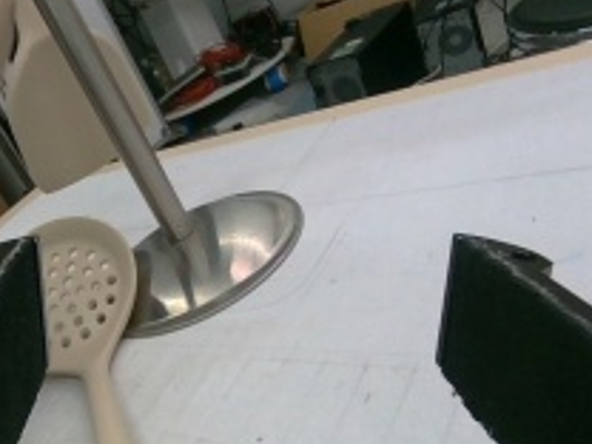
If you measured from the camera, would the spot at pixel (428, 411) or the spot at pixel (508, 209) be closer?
the spot at pixel (428, 411)
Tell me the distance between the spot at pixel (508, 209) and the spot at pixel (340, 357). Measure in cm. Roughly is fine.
11 cm
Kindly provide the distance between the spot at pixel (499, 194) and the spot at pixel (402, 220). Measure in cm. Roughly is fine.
5 cm
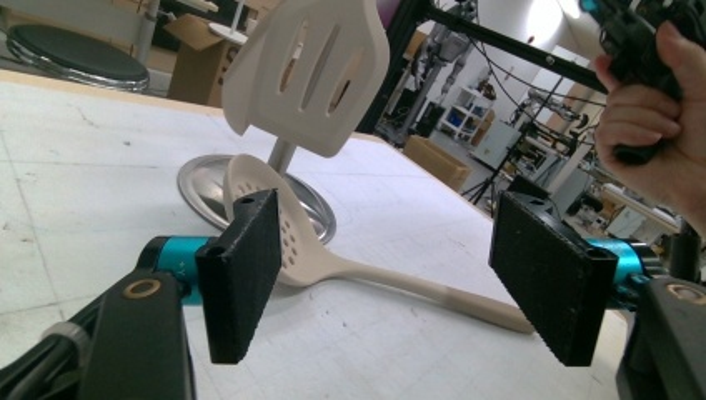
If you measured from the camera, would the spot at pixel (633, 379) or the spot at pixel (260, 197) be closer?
the spot at pixel (633, 379)
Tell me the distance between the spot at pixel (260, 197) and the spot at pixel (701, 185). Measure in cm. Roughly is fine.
32 cm
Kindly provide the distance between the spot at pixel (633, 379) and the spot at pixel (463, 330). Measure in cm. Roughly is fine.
25 cm
